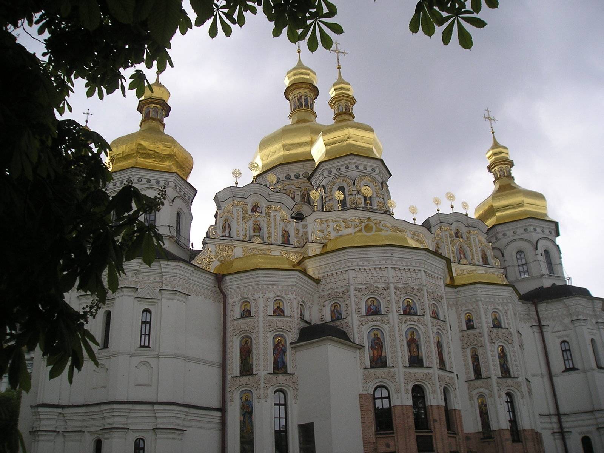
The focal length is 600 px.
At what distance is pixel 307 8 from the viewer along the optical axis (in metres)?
4.90

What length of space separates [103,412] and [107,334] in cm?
252

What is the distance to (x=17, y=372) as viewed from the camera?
13.0ft

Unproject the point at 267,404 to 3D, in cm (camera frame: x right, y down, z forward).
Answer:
(-111, 578, 1953)

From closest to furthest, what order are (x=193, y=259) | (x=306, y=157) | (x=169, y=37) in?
(x=169, y=37) < (x=193, y=259) < (x=306, y=157)

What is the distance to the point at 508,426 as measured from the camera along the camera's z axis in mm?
22781

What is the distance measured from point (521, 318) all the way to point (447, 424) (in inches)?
377

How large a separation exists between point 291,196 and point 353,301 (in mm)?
11330

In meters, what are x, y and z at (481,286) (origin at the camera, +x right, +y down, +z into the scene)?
(7.49, 2.52, 25.08)

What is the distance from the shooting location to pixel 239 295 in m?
21.4

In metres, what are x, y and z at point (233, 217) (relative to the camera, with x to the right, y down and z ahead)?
(-2.78, -0.38, 24.34)

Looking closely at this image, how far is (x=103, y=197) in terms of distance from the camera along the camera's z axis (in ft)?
16.7

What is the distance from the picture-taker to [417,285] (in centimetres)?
2214

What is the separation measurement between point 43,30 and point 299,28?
218 cm

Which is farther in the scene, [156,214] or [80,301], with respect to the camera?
[156,214]

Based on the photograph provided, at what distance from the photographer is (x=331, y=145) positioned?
94.8ft

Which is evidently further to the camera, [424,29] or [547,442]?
[547,442]

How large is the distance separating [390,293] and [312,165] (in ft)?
41.8

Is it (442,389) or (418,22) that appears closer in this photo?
(418,22)

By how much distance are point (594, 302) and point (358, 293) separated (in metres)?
14.0

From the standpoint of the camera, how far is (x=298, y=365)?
20266mm

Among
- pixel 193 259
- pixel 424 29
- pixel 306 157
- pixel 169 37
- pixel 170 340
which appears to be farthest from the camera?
pixel 306 157

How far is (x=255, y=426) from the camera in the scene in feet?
63.3
